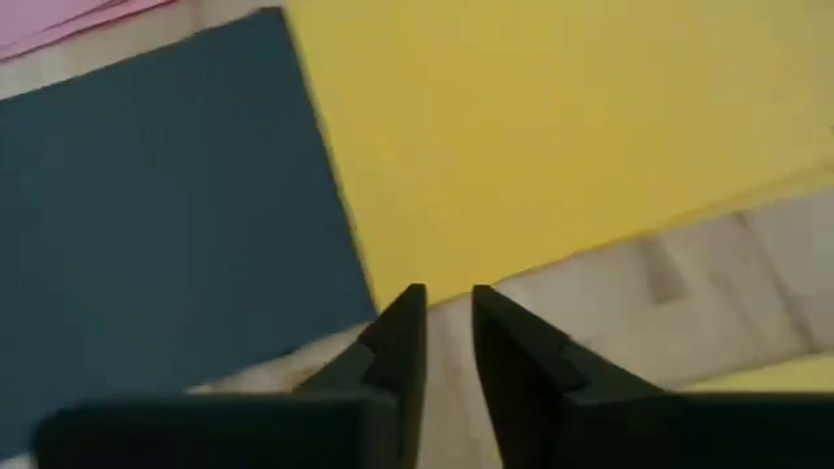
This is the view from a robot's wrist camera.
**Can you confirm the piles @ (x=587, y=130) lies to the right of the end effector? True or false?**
True.

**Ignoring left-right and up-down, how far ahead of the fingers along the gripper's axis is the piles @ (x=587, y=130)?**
15.7cm.

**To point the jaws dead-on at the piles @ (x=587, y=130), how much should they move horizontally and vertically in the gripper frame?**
8.8cm to the right, then 2.7cm up.

